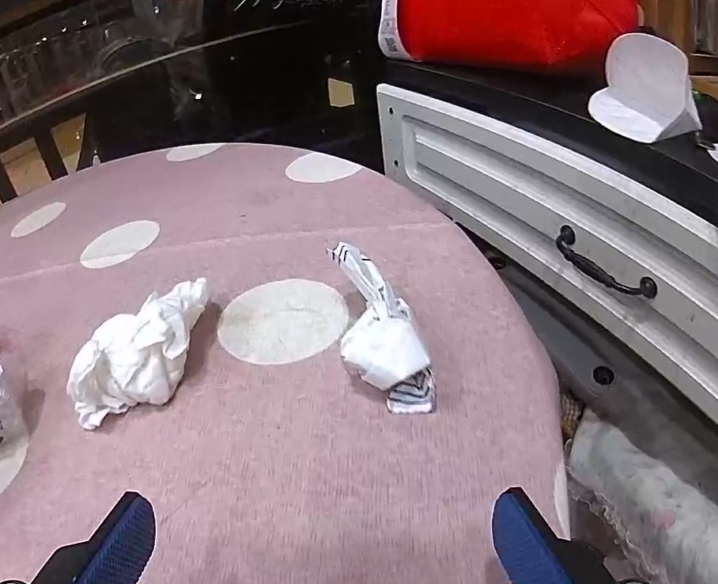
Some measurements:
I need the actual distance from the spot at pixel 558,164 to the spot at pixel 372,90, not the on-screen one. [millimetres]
930 mm or so.
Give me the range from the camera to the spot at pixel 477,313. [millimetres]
Estimated at 242 mm.
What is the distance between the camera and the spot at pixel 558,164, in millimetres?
400 mm from the camera.
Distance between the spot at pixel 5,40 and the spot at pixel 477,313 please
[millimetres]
Close to 905 mm.
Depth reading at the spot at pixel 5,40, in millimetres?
Around 608 mm.
